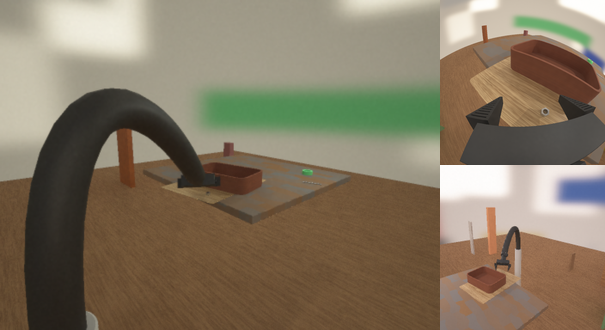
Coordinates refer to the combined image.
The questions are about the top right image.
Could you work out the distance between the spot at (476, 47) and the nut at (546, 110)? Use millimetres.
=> 486 mm.
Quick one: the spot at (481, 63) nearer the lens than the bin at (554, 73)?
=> Nope.
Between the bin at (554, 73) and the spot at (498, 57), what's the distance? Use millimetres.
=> 224 mm.
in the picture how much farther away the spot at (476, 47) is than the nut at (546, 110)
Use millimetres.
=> 229 mm.
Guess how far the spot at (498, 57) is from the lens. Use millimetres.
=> 279 mm.
